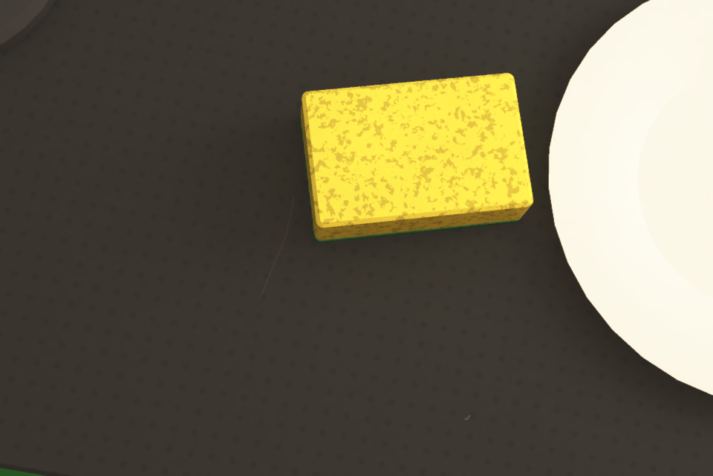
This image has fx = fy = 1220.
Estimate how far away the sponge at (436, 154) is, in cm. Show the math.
Real span ≈ 11.2 cm
Edge pixels: (306, 168), (524, 145)
Apparent span = sqrt((524 - 306)^2 + (168 - 145)^2) = 219 px
Distance from the camera = focal length * real span / apparent span = 1220 * 11.2 / 219 = 62.4 cm
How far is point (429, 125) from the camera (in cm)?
62.2
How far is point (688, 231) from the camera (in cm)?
65.3
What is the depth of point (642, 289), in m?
0.637
